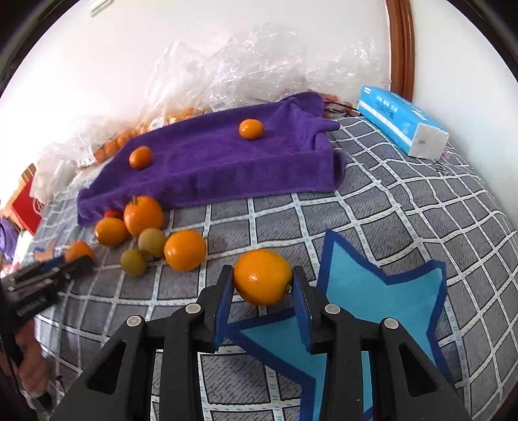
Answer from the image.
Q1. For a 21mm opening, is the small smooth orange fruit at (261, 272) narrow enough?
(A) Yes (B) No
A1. B

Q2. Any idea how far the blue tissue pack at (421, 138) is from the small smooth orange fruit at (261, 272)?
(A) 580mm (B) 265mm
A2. B

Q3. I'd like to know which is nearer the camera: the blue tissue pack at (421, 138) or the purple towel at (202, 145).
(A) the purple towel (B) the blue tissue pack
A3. B

